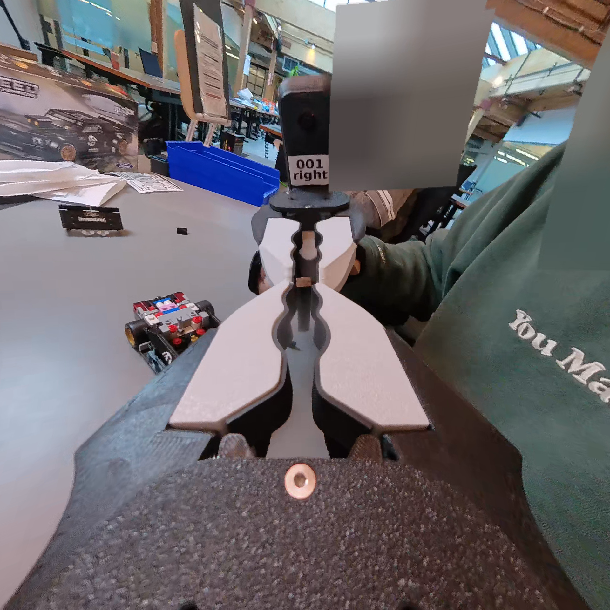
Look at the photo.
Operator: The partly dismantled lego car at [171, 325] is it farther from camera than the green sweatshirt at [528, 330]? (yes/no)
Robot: yes
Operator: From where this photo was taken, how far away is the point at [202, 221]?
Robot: 0.492 metres
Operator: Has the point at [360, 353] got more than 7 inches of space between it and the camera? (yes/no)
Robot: no
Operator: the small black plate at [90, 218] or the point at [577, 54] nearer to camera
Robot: the small black plate at [90, 218]
